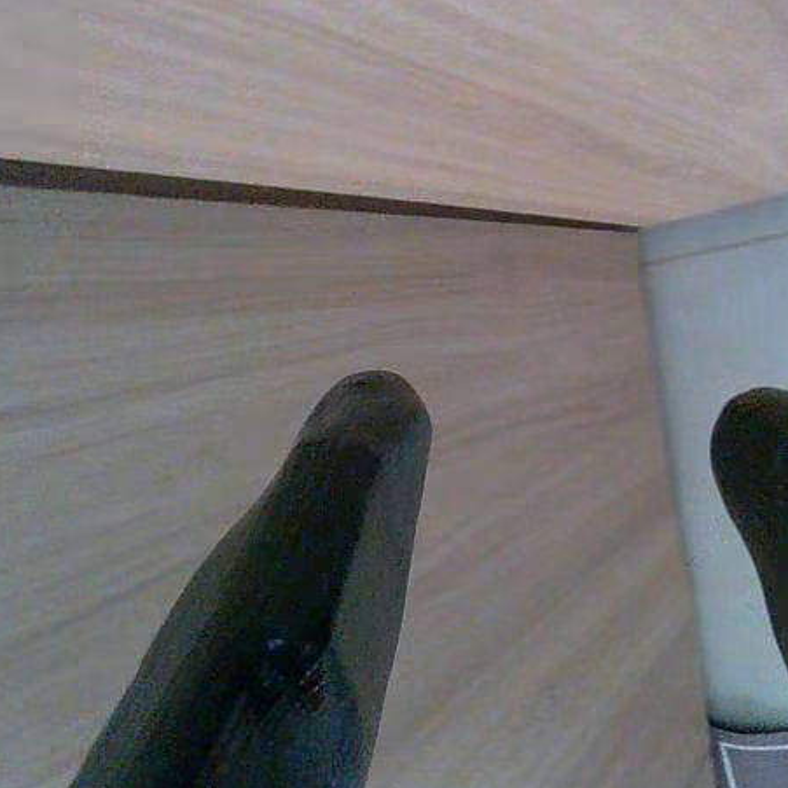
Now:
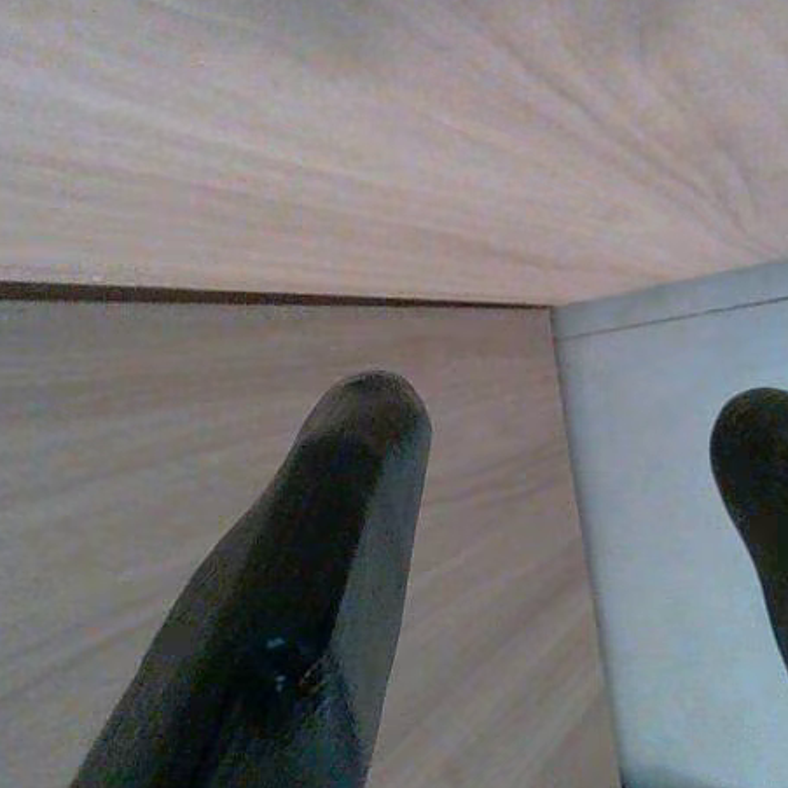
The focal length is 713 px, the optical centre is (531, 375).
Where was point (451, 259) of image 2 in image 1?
[560, 151]
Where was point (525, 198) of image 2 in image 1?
[657, 60]
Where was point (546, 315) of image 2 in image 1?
[632, 234]
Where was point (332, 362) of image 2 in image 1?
[431, 270]
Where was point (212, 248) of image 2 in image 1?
[328, 125]
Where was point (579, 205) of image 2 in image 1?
[709, 75]
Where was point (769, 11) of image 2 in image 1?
out of view
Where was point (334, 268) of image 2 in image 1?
[442, 159]
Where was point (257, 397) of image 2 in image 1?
[361, 301]
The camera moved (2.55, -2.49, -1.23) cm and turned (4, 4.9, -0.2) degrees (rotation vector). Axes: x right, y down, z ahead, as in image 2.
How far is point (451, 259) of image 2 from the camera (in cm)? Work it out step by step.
Match in image 1: (560, 151)
Lens distortion: small
Corrected for the turn = (560, 151) rotated by (-4, -4.9, 0.2) degrees = (500, 205)
Parallax in y = 205 − 259 = -54 px
Pixels from centre = 205 − 375 = -170 px
Depth = (focal length × move down − pixels from centre × move ahead) ÷ parallax = (713 × (-2.49) − (-170) × (-1.23)) ÷ (-54) = (-1775.37 − 209.1) ÷ (-54) = -1984.47 ÷ (-54) = 36.7 cm
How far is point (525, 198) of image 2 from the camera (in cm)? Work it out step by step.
Match in image 1: (657, 60)
Lens distortion: small
Corrected for the turn = (657, 60) rotated by (-4, -4.9, 0.2) degrees = (593, 121)
Parallax in y = 121 − 198 = -77 px
Pixels from centre = 121 − 375 = -254 px
Depth = (focal length × move down − pixels from centre × move ahead) ÷ parallax = (713 × (-2.49) − (-254) × (-1.23)) ÷ (-77) = (-1775.37 − 312.42) ÷ (-77) = -2087.79 ÷ (-77) = 27.1 cm
